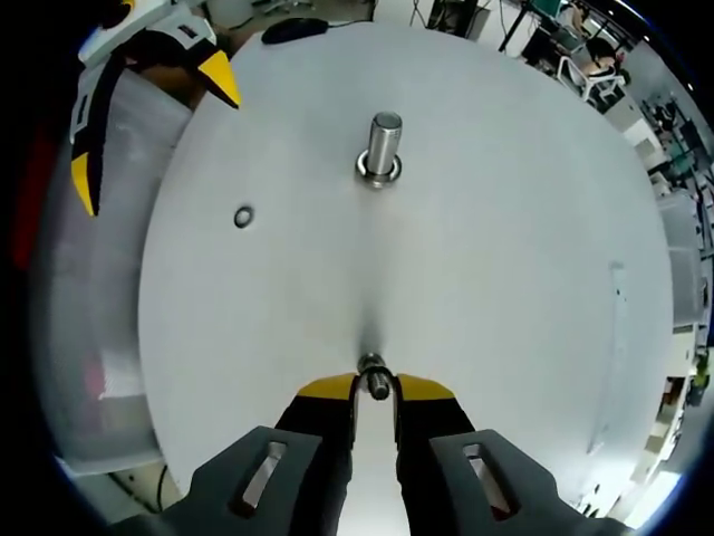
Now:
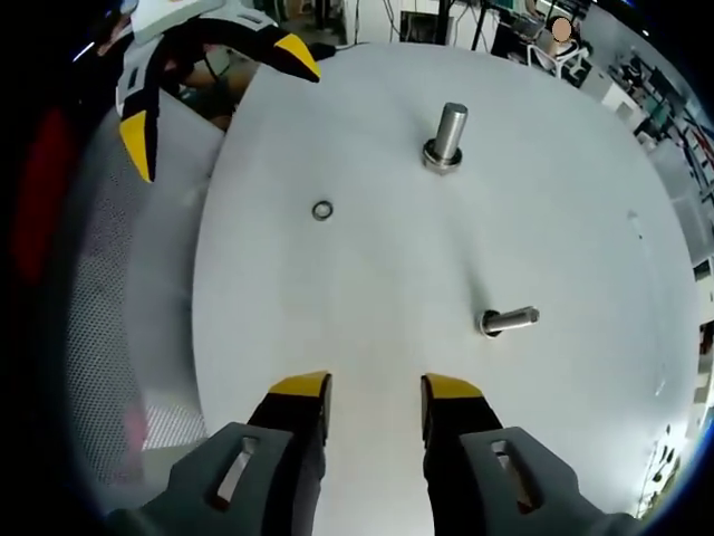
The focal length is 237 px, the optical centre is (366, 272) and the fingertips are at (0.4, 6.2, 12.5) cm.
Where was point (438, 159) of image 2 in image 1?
[372, 174]
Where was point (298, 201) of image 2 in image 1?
[223, 205]
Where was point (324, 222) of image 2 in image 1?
[244, 229]
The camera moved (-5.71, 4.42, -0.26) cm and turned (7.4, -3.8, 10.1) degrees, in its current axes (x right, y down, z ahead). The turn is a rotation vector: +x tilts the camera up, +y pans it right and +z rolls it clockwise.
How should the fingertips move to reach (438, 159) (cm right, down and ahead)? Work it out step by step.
Same point in image 1: (372, 174)
Lens distortion: too large to triangulate
Depth ≈ 17.8 cm
Right of the camera ≈ 6.1 cm
Down from the camera ≈ -9.6 cm
From the fingertips = (right, down, depth) − fingertips = (6.1, -9.6, 17.8) − (0.4, 6.2, 12.5) = (5.7, -15.8, 5.3) cm
Between the fingers? no
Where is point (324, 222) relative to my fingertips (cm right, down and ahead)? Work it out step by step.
Same point in image 1: (244, 229)
Lens distortion: too large to triangulate
Depth ≈ 18.1 cm
Right of the camera ≈ -3.3 cm
Down from the camera ≈ -4.0 cm
From the fingertips = (right, down, depth) − fingertips = (-3.3, -4.0, 18.1) − (0.4, 6.2, 12.5) = (-3.7, -10.2, 5.6) cm
Between the fingers? no
